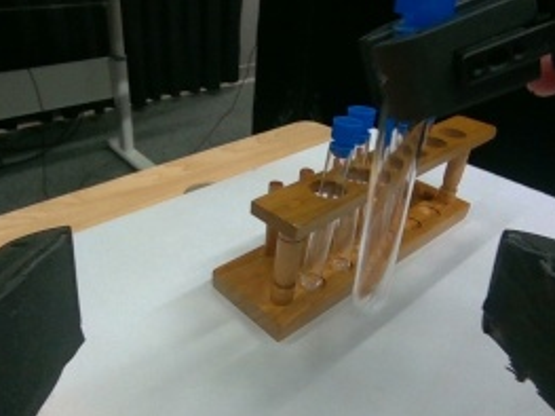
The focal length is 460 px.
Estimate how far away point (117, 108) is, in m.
1.761
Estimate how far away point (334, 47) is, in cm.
128.1
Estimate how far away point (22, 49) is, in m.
1.803
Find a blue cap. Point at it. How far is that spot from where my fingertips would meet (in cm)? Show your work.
Where the fingertips would meet: pixel (277, 263), depth ≈ 11.4 cm
Blue cap: pixel (429, 5), depth ≈ 12.8 cm
Forward = object depth - fingertip depth = 12.8 - 11.4 = 1.4 cm
Right of the fingertips ≈ 4.4 cm
Down from the fingertips ≈ -7.1 cm
Straight-line distance = √(forward² + right² + down²) = √(1.4² + 4.4² + (-7.1)²) = 8.5 cm
